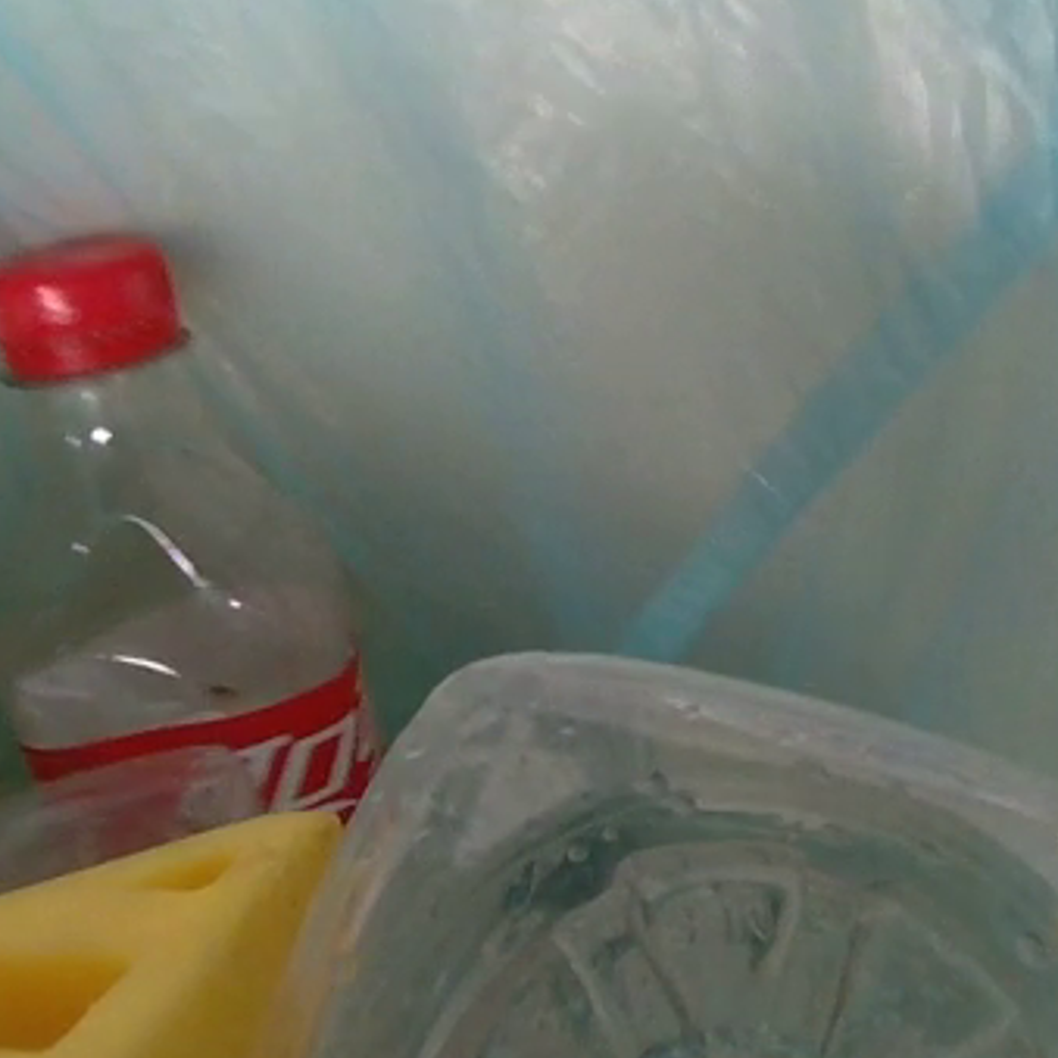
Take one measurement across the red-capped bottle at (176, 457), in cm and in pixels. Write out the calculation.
Physical size ≈ 8.0 cm
Endpoints: (170, 267), (187, 750)
Size in pixels = sqrt((187 - 170)^2 + (750 - 267)^2) = 483 px
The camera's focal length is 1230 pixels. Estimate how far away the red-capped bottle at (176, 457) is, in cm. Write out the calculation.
Depth = focal length * physical size / size in pixels = 1230 * 8.0 / 483 = 20.4 cm
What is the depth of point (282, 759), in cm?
20.6
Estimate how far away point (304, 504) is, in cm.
23.3
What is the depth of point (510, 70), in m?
0.17
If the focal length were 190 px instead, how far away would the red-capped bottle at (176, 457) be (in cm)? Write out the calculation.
Depth = focal length * physical size / size in pixels = 190 * 8.0 / 483 = 3.1 cm
